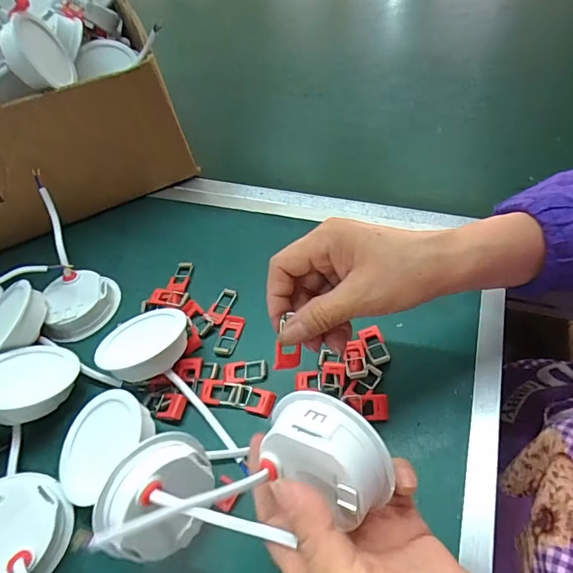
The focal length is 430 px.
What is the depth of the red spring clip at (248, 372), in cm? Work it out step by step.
Edges: (223, 374), (267, 371)
True size ~ 3.7 cm
Size in pixels = sqrt((267 - 223)**2 + (374 - 371)**2) = 44 px
Distance from the camera = focal length * true size / size in pixels = 430 * 3.7 / 44 = 36.2 cm
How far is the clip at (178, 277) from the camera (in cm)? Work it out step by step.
Edges: (186, 262), (176, 292)
True size ~ 3.2 cm
Size in pixels = sqrt((186 - 176)**2 + (292 - 262)**2) = 32 px
Distance from the camera = focal length * true size / size in pixels = 430 * 3.2 / 32 = 43.0 cm
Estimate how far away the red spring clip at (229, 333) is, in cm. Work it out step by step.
Edges: (236, 316), (221, 356)
True size ~ 3.8 cm
Size in pixels = sqrt((236 - 221)**2 + (356 - 316)**2) = 43 px
Distance from the camera = focal length * true size / size in pixels = 430 * 3.8 / 43 = 38.0 cm
